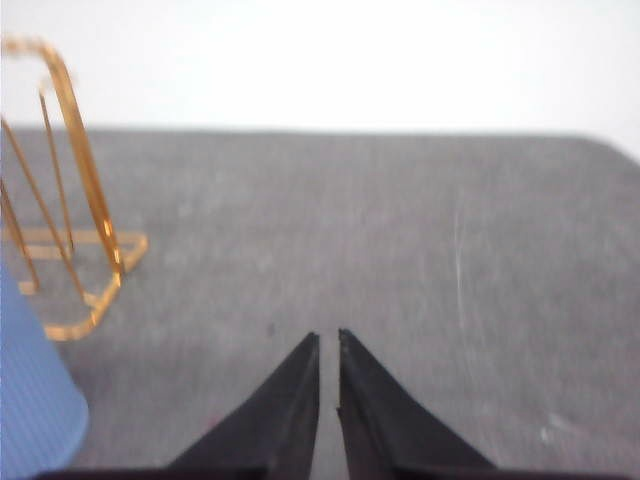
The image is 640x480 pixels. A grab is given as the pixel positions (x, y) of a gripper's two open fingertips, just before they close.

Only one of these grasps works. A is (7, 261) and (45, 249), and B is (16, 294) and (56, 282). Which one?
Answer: A

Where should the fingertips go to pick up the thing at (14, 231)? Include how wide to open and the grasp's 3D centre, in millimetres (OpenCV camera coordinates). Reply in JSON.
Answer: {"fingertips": [[5, 255], [40, 245]], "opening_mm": 27, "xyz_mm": [-265, 10, 394]}

